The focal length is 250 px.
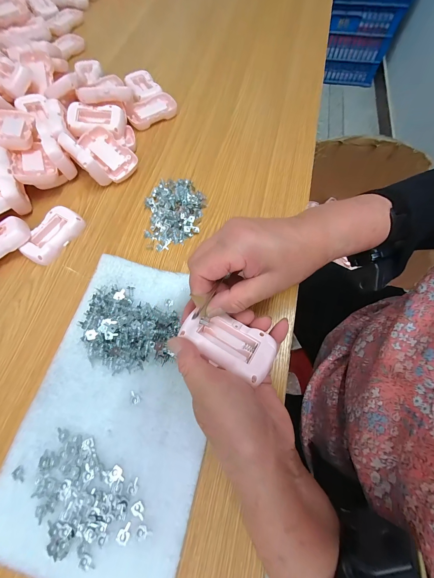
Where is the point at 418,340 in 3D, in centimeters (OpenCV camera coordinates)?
(18.6, 4.8, 22.8)

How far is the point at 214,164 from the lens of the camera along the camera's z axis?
1.318 feet

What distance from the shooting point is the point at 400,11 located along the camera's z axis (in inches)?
49.12

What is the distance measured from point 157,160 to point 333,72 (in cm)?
187.4

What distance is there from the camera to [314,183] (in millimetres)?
1008

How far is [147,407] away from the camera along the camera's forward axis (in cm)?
25.7

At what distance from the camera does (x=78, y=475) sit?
0.769ft

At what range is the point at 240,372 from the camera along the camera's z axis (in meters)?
0.202

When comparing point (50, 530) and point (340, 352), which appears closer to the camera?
point (50, 530)

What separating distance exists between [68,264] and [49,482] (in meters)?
0.245

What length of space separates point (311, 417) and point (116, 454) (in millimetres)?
251

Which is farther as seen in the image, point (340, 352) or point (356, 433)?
point (340, 352)

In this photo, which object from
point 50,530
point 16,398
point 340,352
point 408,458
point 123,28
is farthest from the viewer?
point 123,28

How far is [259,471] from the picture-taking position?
0.164m

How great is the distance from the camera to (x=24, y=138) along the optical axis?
1.185ft

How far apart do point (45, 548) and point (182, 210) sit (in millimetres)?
382

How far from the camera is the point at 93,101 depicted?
39.9cm

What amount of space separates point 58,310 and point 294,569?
0.328 metres

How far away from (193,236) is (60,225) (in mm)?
188

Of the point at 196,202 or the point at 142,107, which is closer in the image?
the point at 196,202

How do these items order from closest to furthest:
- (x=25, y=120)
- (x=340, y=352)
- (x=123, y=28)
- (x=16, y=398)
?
(x=16, y=398) → (x=340, y=352) → (x=25, y=120) → (x=123, y=28)

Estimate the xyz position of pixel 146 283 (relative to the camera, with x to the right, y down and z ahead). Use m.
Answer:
(-0.089, -0.007, 0.311)

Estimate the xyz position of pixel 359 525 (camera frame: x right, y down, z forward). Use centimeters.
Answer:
(9.9, 16.5, 17.1)
